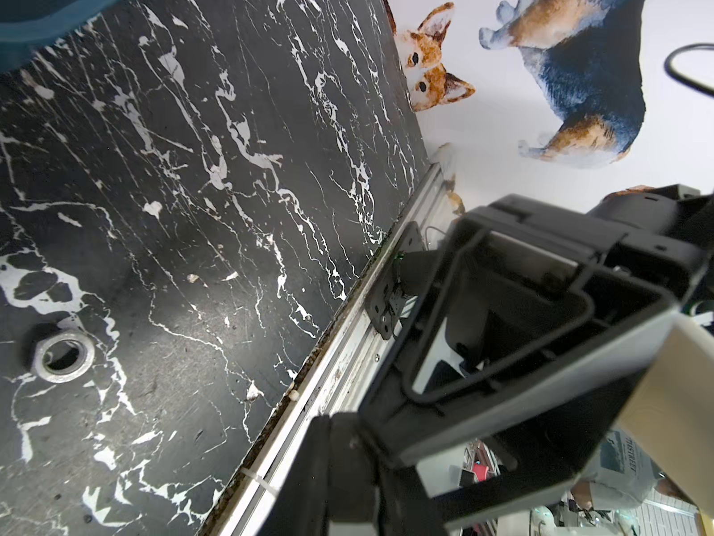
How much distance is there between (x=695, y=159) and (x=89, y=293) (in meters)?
0.74

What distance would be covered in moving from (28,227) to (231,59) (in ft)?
0.61

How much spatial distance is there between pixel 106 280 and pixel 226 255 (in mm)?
78

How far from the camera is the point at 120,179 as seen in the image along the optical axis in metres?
0.18

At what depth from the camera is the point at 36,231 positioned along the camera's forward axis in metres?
0.15

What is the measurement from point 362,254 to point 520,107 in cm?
38.6

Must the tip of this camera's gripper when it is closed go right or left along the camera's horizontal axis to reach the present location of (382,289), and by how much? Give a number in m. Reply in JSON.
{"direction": "right", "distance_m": 0.035}

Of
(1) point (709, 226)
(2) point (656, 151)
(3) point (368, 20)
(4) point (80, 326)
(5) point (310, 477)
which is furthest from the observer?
(2) point (656, 151)

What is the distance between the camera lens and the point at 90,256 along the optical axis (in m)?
0.17

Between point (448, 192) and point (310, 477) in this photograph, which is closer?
point (310, 477)

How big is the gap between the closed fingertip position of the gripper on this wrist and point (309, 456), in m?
0.03

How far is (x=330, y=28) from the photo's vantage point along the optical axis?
36.1 cm

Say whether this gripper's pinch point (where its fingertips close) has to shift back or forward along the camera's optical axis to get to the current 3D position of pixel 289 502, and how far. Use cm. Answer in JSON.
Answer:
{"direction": "back", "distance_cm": 3.5}

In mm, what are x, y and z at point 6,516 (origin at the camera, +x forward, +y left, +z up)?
(143, 166, -110)

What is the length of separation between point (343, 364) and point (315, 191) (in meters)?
0.19

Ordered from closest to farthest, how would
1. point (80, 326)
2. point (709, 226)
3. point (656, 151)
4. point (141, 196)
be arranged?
point (709, 226) < point (80, 326) < point (141, 196) < point (656, 151)

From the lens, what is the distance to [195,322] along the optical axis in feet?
0.71

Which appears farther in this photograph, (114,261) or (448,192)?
(448,192)

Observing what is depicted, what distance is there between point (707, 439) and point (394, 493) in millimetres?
127

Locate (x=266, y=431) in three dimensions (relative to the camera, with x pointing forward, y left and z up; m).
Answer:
(0.262, 0.079, -0.132)

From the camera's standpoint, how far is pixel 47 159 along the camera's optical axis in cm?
15.8

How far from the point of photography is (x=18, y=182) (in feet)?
0.49

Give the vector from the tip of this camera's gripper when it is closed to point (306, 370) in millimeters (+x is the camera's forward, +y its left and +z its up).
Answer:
(206, 50, -47)

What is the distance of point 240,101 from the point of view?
25.5 centimetres

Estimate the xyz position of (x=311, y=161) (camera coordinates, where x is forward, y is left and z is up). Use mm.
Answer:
(322, 50, 108)

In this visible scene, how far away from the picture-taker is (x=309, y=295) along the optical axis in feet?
1.02

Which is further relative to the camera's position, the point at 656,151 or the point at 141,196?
the point at 656,151
